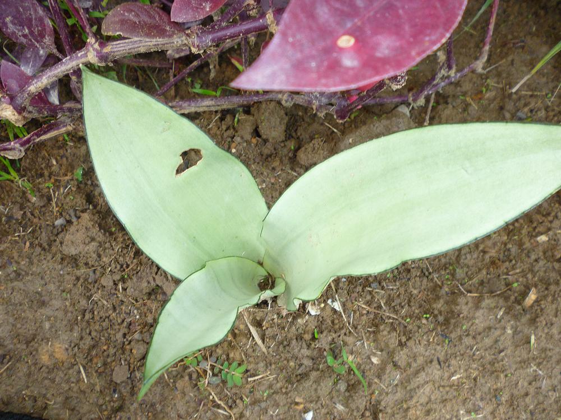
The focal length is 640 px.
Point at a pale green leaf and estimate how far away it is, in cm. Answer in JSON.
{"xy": [163, 194], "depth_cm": 36.0}
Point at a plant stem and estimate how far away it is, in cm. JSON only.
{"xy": [132, 47], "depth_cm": 38.9}
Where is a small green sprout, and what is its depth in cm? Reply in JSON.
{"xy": [219, 369], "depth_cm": 46.1}
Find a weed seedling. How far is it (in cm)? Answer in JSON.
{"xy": [342, 367], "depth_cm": 46.0}
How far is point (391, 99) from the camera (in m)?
0.461
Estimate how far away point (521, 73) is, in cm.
46.9
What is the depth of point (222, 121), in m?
0.476
